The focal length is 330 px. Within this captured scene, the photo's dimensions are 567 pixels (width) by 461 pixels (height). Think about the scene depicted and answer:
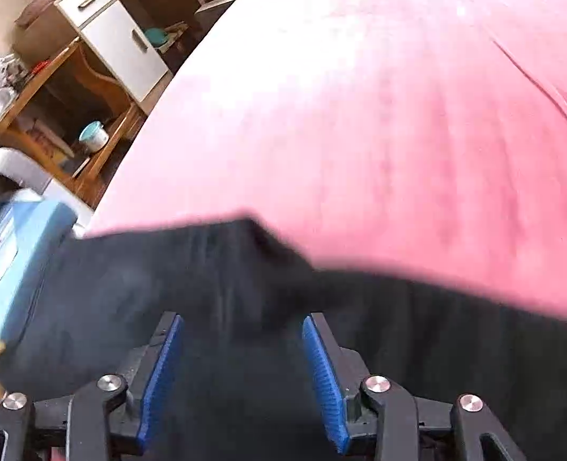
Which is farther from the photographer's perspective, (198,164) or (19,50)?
(19,50)

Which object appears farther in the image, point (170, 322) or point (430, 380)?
point (430, 380)

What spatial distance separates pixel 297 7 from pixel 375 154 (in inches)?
14.20

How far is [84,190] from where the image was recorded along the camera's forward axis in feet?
3.40

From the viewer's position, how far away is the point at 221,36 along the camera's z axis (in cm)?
46.8

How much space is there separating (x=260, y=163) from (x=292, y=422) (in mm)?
195

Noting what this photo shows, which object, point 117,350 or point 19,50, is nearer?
point 117,350

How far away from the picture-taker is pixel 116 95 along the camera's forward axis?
1171 mm

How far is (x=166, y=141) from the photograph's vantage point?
13.78 inches

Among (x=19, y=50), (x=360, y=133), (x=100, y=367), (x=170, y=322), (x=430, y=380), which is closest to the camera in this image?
(x=170, y=322)

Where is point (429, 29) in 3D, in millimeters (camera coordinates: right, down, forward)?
(174, -226, 295)

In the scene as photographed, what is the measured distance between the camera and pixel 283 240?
0.701 feet

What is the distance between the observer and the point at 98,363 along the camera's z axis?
0.19 meters

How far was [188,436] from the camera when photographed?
6.10 inches

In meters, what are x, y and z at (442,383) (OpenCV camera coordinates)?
(0.084, 0.077, 0.141)

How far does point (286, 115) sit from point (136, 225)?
17.4 cm

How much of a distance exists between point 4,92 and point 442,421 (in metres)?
1.32

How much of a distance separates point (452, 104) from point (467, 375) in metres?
0.20

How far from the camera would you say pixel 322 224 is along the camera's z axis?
213mm

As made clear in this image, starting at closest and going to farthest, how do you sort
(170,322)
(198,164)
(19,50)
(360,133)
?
(170,322) < (360,133) < (198,164) < (19,50)

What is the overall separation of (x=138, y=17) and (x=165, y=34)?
1.048 ft

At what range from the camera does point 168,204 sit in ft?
0.94

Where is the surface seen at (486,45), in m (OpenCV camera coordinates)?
(0.220, -0.189, 0.253)
